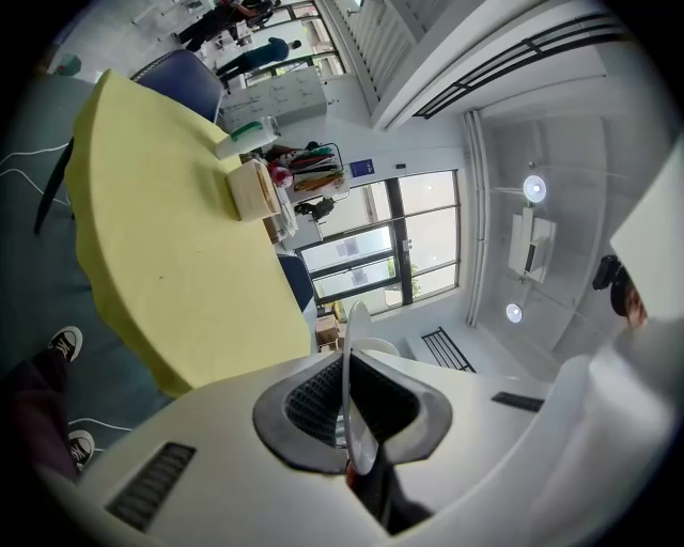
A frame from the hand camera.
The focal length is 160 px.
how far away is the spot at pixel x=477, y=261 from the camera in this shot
382.8 centimetres
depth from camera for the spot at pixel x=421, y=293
465.6 centimetres
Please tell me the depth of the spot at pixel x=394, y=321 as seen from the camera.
452.2 centimetres
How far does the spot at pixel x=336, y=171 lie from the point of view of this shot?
255.6 centimetres
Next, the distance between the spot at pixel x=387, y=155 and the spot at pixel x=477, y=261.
367.6 centimetres
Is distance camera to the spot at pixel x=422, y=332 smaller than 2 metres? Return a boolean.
False
